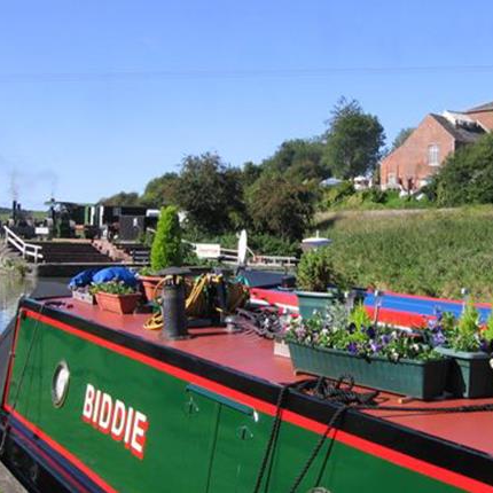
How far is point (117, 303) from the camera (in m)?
6.035
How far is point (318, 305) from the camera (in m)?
5.461
